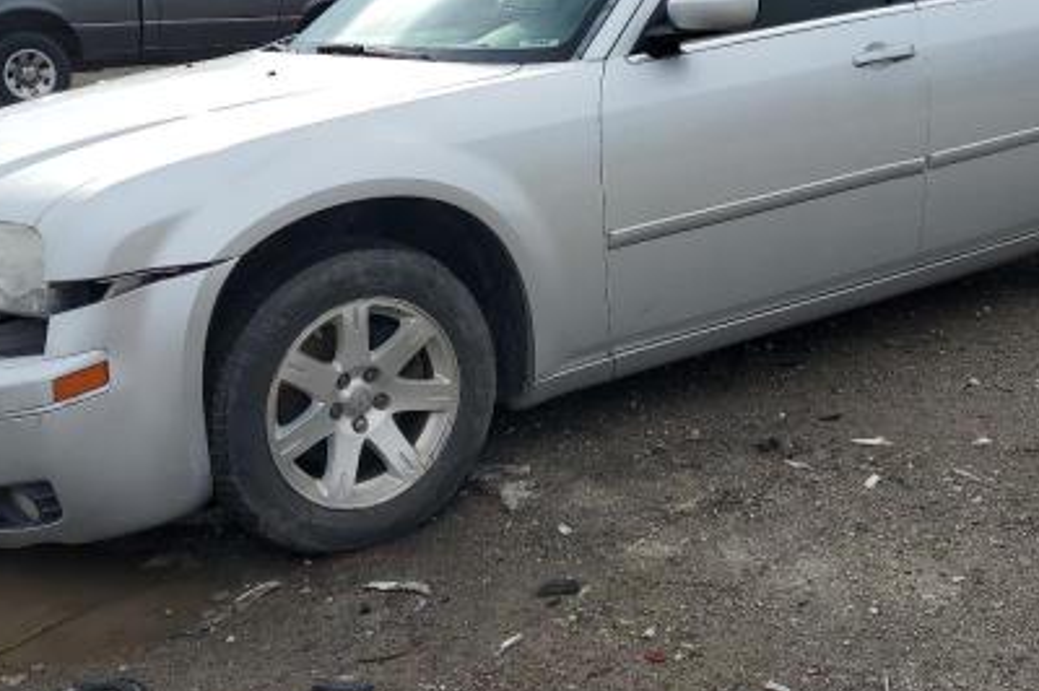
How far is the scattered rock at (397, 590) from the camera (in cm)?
329.7
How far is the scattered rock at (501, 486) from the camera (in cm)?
388.9
